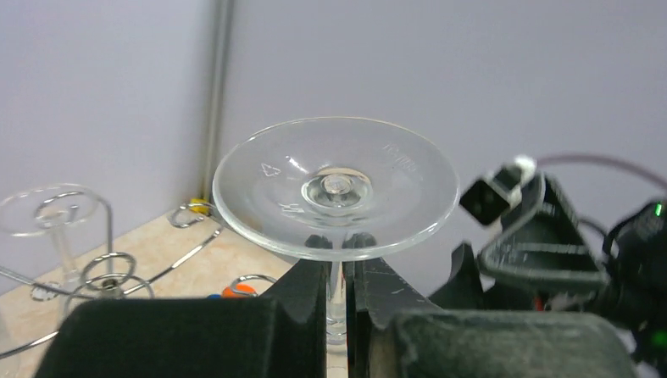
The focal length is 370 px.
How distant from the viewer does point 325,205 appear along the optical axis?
106 mm

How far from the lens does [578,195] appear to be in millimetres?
573

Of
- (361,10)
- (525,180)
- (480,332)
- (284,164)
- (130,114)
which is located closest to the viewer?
(480,332)

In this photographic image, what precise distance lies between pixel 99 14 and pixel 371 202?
631 millimetres

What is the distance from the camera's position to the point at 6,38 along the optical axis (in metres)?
0.47

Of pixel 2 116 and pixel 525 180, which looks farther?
pixel 2 116

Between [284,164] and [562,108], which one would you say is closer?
[284,164]

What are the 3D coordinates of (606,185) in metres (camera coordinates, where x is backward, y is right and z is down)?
(-0.550, 0.424, -0.006)

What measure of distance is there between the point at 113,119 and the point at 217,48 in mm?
253

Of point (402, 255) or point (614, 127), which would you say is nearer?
point (614, 127)

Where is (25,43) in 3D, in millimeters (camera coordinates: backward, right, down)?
(-486, -402, -190)

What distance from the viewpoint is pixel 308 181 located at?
0.11 metres

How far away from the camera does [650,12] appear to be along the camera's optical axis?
45.7 centimetres

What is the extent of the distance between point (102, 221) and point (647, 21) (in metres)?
0.94

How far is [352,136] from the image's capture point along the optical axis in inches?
4.67

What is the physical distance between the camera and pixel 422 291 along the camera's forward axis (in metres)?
0.77

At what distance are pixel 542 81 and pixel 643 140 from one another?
16.3 cm

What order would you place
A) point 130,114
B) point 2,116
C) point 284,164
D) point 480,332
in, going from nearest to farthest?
1. point 480,332
2. point 284,164
3. point 2,116
4. point 130,114

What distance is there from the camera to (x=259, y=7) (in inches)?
27.77

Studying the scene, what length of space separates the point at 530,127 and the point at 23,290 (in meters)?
0.87

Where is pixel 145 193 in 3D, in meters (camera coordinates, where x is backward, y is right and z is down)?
(-0.786, -0.399, 0.010)

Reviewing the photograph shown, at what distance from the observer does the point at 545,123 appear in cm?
55.7

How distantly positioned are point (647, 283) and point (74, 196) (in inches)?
30.92
